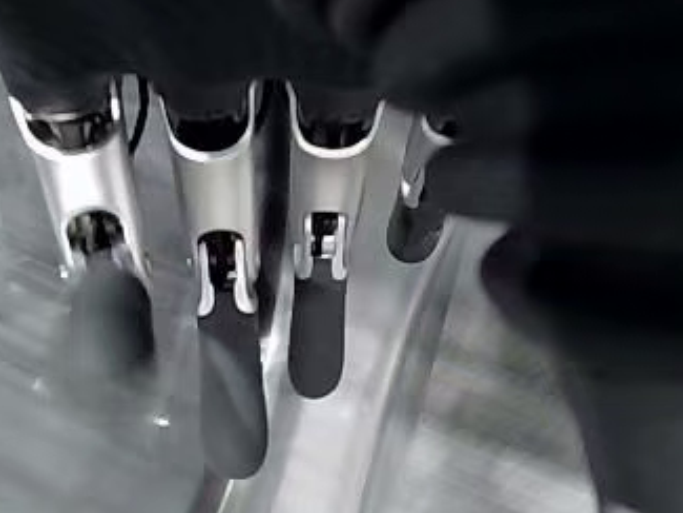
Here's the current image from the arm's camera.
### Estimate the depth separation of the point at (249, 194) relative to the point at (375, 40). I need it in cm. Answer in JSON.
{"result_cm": 7.3}

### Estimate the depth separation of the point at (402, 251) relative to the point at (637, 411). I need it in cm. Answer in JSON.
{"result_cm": 8.6}

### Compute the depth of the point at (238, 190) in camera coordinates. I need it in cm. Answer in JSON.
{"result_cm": 13.5}

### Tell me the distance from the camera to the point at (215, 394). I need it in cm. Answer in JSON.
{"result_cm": 14.2}

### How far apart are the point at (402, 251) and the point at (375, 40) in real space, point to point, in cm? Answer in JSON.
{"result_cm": 9.1}

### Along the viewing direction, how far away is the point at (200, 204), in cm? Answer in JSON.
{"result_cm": 13.6}

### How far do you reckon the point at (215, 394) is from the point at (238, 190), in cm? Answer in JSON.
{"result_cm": 4.5}

